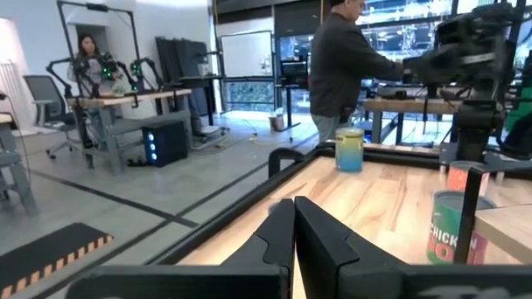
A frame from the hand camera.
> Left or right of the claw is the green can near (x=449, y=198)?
right
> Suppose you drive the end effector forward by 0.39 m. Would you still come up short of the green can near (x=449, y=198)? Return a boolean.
False
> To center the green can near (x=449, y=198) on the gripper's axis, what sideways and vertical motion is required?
Right 0.226 m, down 0.115 m
